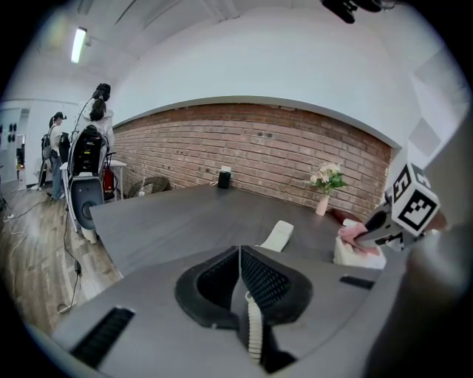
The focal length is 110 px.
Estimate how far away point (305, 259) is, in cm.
22.5
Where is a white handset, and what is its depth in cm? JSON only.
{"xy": [278, 237], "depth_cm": 27.0}
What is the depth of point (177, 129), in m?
1.00
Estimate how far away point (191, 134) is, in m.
0.96
